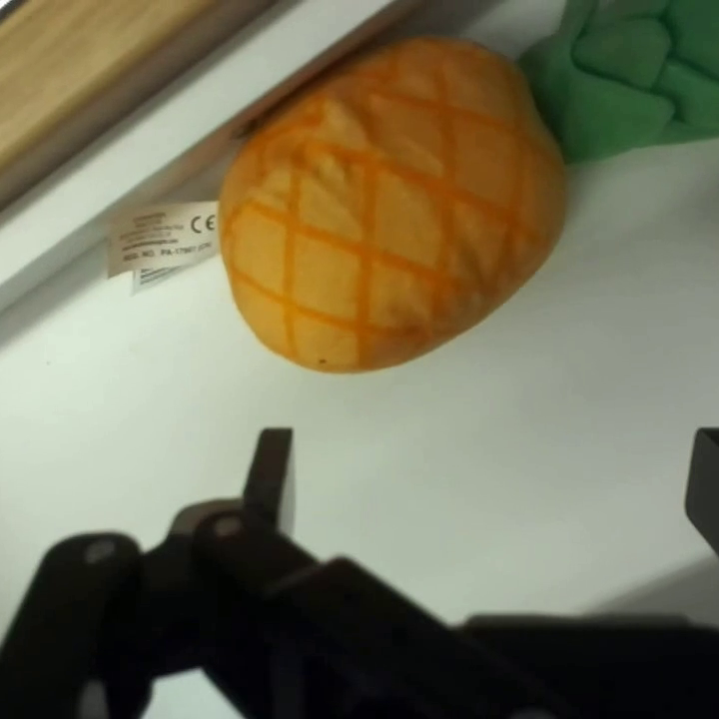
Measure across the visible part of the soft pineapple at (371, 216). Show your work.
Actual size ≈ 9.3 cm
Endpoints: (231, 295), (541, 121)
Apparent size = √((541 − 231)² + (295 − 121)²) = 355 px
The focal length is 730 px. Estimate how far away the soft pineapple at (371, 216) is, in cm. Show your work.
Distance from the camera = focal length × actual size ÷ apparent size = 730 × 9.3 ÷ 355 = 19.1 cm
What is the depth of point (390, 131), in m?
0.175
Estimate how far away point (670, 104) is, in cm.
19.1
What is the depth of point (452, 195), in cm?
17.7
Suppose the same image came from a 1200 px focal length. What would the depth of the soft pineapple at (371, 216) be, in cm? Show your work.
Distance from the camera = focal length × actual size ÷ apparent size = 1200 × 9.3 ÷ 355 = 31.4 cm
